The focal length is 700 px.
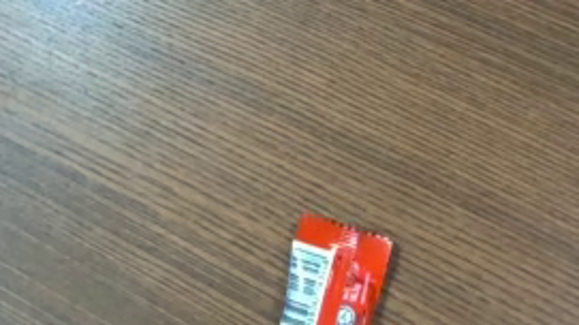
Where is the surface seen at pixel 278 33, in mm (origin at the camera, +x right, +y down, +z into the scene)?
(-4, -49, 259)

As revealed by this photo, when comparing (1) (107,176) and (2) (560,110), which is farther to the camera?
(1) (107,176)

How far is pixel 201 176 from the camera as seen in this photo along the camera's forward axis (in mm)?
263

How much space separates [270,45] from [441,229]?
91 millimetres

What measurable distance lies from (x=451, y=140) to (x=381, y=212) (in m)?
0.036

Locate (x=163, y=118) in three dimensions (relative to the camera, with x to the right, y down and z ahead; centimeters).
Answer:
(-4.9, -1.7, 26.5)

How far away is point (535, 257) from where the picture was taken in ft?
0.817

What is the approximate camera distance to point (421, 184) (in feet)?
0.832

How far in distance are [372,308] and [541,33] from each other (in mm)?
115

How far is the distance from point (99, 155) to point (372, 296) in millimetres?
116

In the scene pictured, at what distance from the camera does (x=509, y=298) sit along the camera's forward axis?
25.0 centimetres

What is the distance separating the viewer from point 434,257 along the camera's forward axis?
0.830ft

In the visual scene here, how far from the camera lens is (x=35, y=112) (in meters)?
0.272

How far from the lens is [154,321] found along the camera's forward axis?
266 mm

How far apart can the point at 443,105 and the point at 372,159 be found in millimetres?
32

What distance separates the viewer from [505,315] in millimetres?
250

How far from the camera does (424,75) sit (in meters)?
0.253

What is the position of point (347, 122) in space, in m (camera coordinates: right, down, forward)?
(0.021, -0.015, 0.257)

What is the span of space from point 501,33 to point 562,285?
9.0 centimetres
